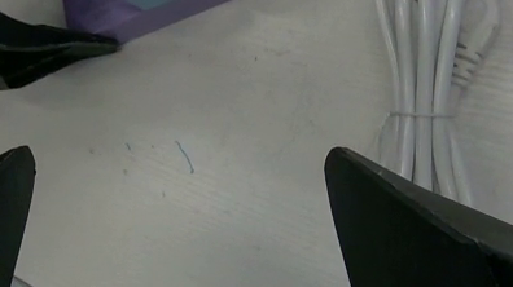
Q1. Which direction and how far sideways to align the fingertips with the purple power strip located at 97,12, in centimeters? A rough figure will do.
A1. Left by 5 cm.

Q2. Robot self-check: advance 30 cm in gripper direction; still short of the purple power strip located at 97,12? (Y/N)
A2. N.

